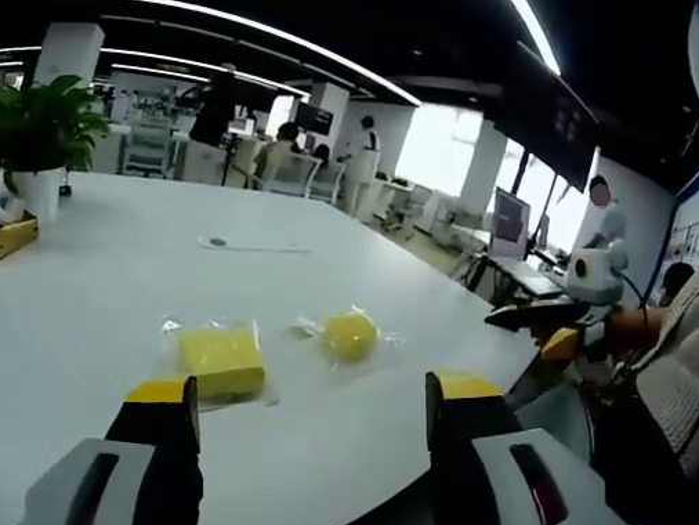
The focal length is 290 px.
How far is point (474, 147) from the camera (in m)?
4.533
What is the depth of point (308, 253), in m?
0.762
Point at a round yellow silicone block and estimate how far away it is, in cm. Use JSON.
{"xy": [351, 335], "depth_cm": 40.7}
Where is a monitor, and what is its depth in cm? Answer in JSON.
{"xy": [510, 210], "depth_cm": 91.9}
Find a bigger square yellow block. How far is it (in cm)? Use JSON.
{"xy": [221, 358], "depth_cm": 29.0}
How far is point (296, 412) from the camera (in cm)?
29.2
